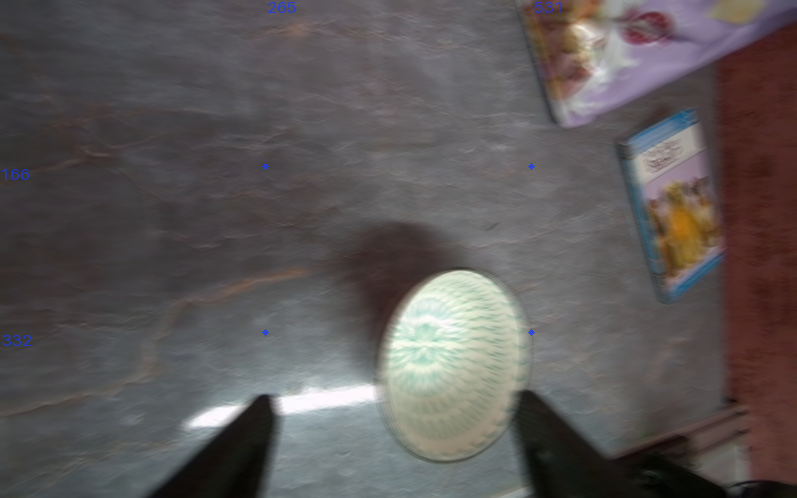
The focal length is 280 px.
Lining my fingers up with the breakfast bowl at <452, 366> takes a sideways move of 4.8 cm right.
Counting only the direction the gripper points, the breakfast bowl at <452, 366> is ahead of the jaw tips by 10.4 cm.
